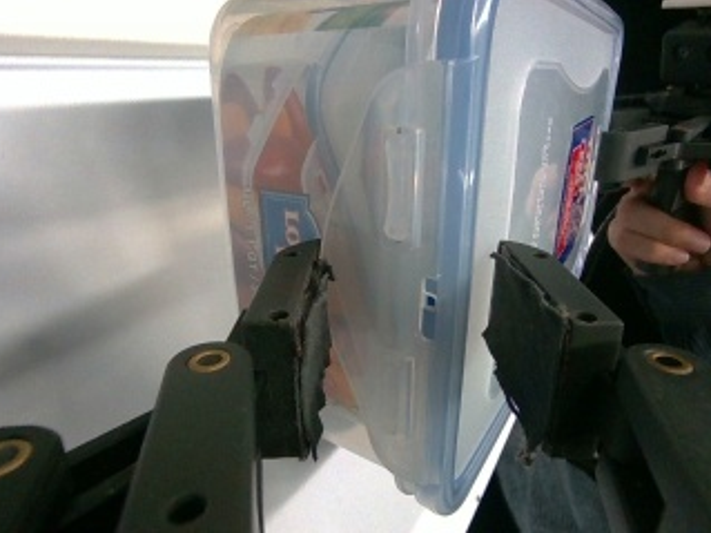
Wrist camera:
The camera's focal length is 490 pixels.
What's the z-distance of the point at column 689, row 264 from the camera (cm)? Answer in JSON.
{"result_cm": 31.8}
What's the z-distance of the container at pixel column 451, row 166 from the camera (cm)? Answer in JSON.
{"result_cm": 8.9}
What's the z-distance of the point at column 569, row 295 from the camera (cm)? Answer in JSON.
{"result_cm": 8.1}
